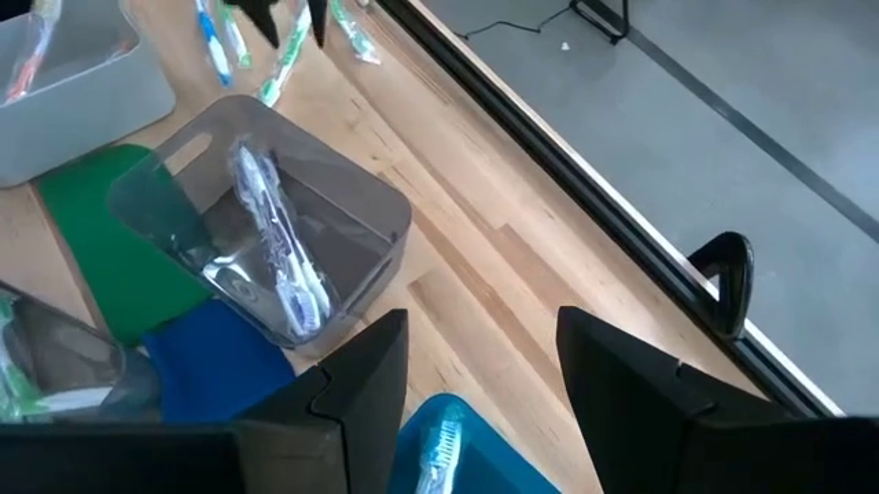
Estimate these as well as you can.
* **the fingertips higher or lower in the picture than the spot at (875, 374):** higher
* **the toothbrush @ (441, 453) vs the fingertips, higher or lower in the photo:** lower
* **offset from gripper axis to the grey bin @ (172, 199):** 9.5 inches to the left; 1.5 inches down
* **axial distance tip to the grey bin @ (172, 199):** 10.4 inches
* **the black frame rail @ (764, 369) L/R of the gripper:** right
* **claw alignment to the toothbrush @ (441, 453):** 0.6 inches to the left; 6.6 inches down
